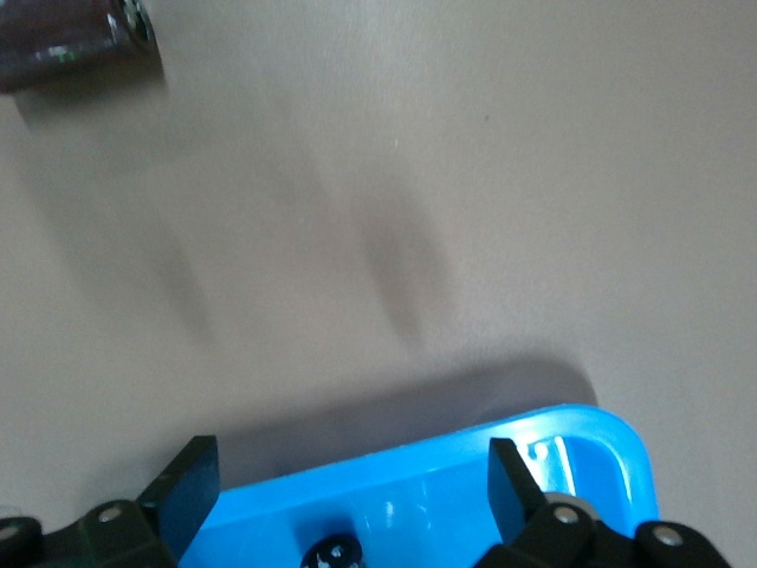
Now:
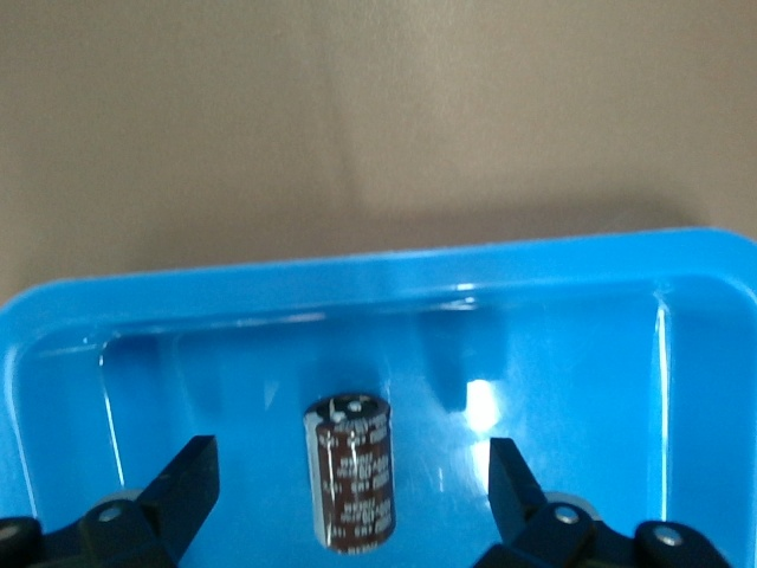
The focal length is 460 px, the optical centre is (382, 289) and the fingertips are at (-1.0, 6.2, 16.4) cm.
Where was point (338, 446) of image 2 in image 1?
out of view
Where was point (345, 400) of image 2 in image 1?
[329, 549]
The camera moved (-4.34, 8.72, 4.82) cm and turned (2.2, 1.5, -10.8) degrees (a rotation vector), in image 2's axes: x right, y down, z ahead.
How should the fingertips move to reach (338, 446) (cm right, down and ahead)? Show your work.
Match in image 1: out of view, so can't triangulate
Depth ≈ 14.8 cm
Right of the camera = (x - centre x) · depth / focal length = (338 - 382) · 14.8 / 460 = -1.4 cm
Down from the camera = (y - centre y) · depth / focal length = (446 - 289) · 14.8 / 460 = 5.1 cm
Offset = (right, down, depth) - fingertips = (-1.4, 5.1, 14.8) - (-1.0, 6.2, 16.4) = (-0.4, -1.1, -1.6) cm
Would the fingertips close on that exact spot? maybe
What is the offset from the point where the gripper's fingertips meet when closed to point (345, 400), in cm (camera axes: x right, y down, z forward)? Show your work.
Match in image 1: (329, 549)
Lens distortion: small
Corrected for the turn = (329, 549) rotated by (-2.2, -1.5, 10.8) degrees = (265, 558)
Parallax in y = 558 - 400 = 158 px
Pixels from centre = 558 - 289 = 269 px
Depth = (focal length · move down - pixels from centre · move ahead) / parallax = (460 · 8.72 - 269 · 4.82) / 158 = (4011.2 - 1296.58) / 158 = 2714.62 / 158 = 17.2 cm
Right of the camera = (x - centre x) · depth / focal length = (345 - 382) · 17.2 / 460 = -1.4 cm
Down from the camera = (y - centre y) · depth / focal length = (400 - 289) · 17.2 / 460 = 4.2 cm
Offset = (right, down, depth) - fingertips = (-1.4, 4.2, 17.2) - (-1.0, 6.2, 16.4) = (-0.4, -2.0, 0.8) cm
Would the fingertips close on that exact spot? no
